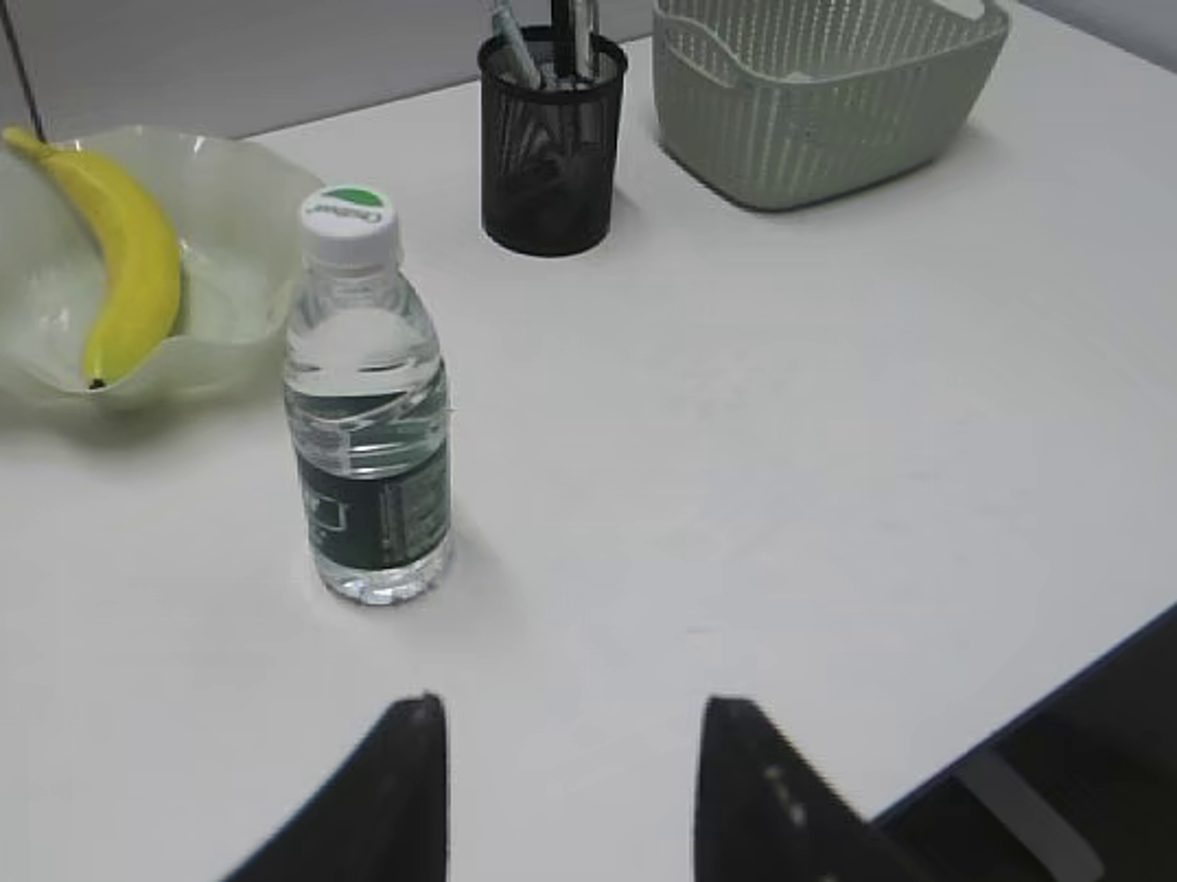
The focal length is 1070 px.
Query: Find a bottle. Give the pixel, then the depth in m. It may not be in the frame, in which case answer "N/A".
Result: <368, 427>, 0.374 m
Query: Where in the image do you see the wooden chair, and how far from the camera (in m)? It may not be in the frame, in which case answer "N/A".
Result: N/A
